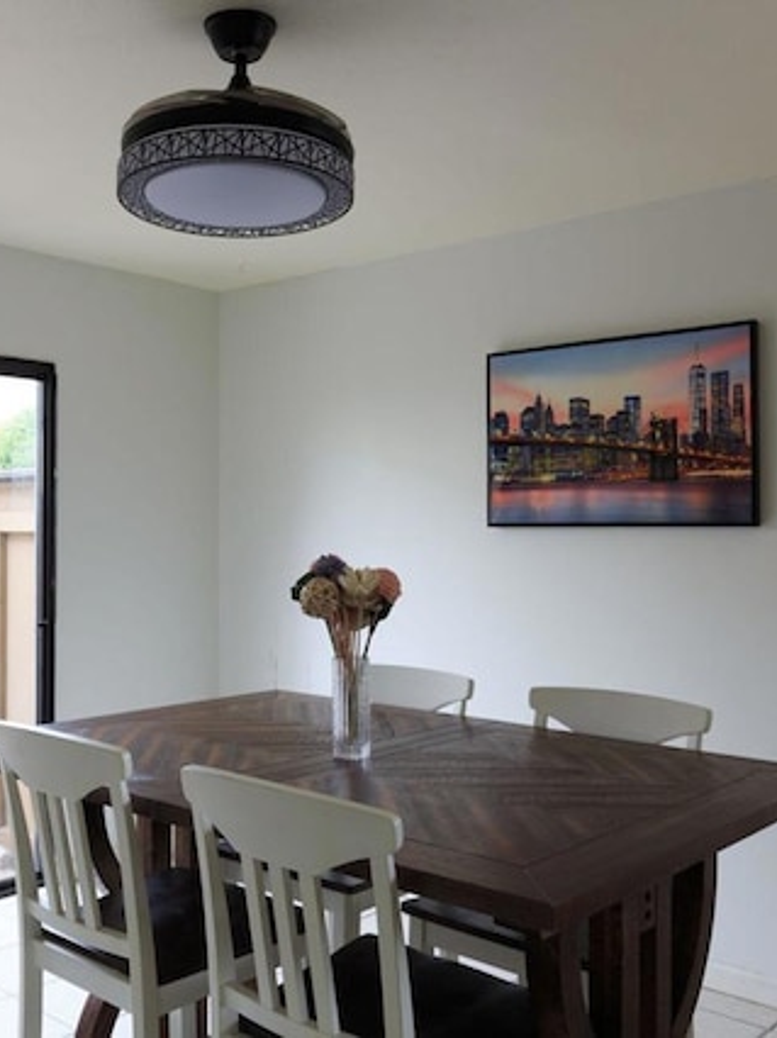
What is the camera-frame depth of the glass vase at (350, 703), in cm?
227.9
